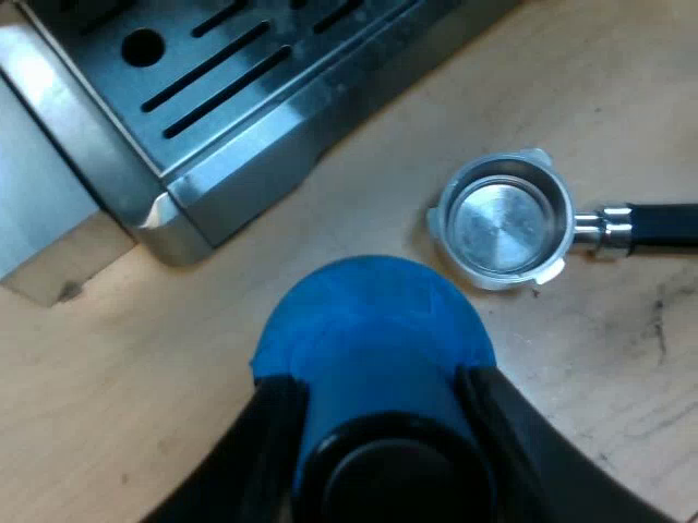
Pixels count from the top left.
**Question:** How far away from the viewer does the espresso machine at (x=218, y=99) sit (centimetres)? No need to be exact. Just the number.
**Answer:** 28

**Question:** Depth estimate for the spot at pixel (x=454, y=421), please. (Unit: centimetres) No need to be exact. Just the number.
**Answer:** 9

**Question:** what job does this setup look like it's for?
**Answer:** making espresso

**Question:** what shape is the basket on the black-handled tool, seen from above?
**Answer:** It's round, like a shallow cup.

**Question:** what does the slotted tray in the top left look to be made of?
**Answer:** It looks like metal, probably stainless steel.

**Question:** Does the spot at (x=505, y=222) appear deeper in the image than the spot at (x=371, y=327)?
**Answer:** yes

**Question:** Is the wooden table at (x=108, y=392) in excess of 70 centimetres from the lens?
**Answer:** no

